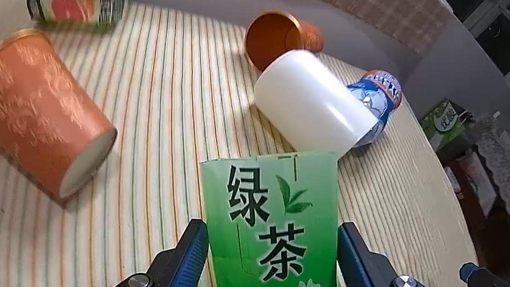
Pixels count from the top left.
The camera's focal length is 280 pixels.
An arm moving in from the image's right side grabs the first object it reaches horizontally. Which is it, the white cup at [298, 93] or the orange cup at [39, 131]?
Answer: the white cup
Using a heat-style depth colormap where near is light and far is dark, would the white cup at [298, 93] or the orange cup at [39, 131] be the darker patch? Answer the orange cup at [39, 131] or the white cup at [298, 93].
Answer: the white cup
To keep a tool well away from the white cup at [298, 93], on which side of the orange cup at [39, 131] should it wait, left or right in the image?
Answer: left
